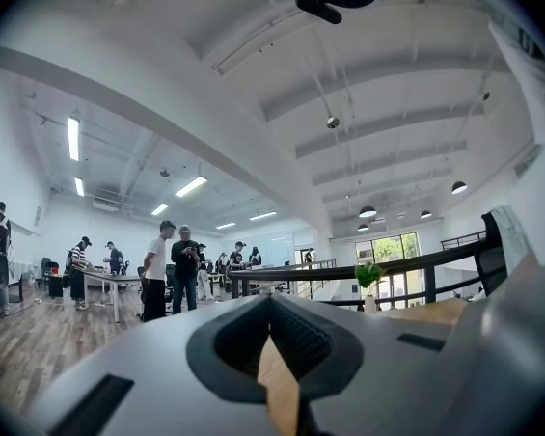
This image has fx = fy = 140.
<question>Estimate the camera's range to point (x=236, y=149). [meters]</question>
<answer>1.61 m</answer>
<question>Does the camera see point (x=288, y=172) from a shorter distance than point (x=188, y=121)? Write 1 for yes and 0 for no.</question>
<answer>0</answer>
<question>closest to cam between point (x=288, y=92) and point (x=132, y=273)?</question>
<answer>Point (x=288, y=92)</answer>
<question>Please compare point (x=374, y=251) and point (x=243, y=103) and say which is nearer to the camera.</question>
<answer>Point (x=243, y=103)</answer>
